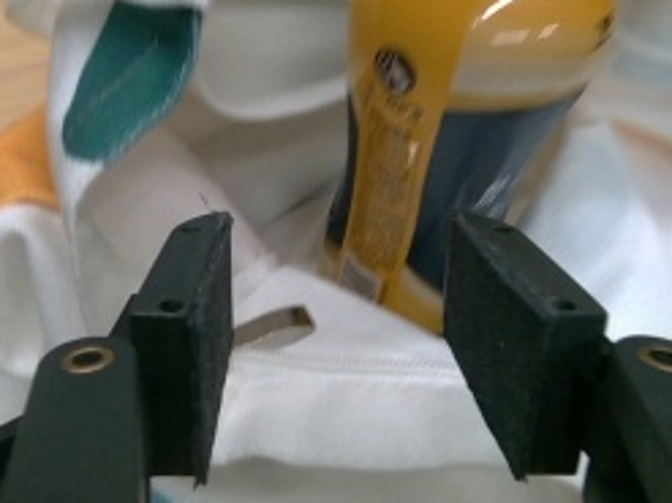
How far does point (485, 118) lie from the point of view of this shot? 13 cm
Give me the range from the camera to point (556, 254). 18 cm
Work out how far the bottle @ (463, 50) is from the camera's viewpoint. 12 cm
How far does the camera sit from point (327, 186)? 25 cm
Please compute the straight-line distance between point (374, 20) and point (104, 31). 8 cm
